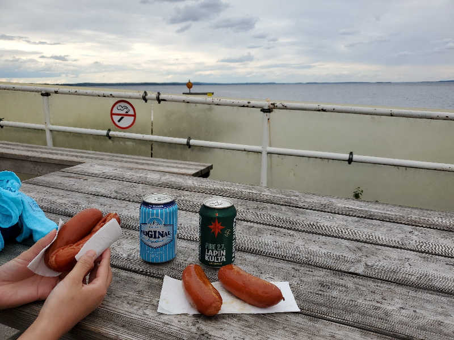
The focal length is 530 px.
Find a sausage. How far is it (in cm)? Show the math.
Location: (75, 238)
Opposite edges: (47, 266), (100, 211)
Apparent size = √((100 - 47)² + (266 - 211)²) = 76 px
True size ≈ 11.9 cm
Depth = focal length · true size / apparent size = 530 · 11.9 / 76 = 83.0 cm
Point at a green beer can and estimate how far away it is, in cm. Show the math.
Location: (217, 232)
Opposite edges: (215, 266), (218, 197)
Apparent size = √((218 - 215)² + (266 - 197)²) = 69 px
True size ≈ 11.7 cm
Depth = focal length · true size / apparent size = 530 · 11.7 / 69 = 89.9 cm
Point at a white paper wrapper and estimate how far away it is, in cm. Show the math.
Location: (229, 300)
Opposite edges: (160, 298), (297, 306)
Apparent size = √((297 - 160)² + (306 - 298)²) = 137 px
True size ≈ 21.3 cm
Depth = focal length · true size / apparent size = 530 · 21.3 / 137 = 82.4 cm
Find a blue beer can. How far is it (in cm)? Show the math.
Location: (158, 228)
Opposite edges: (157, 262), (159, 194)
Apparent size = √((159 - 157)² + (262 - 194)²) = 68 px
True size ≈ 11.7 cm
Depth = focal length · true size / apparent size = 530 · 11.7 / 68 = 91.2 cm
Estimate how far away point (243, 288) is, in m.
0.821
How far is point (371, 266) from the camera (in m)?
0.960
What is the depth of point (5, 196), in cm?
97.4
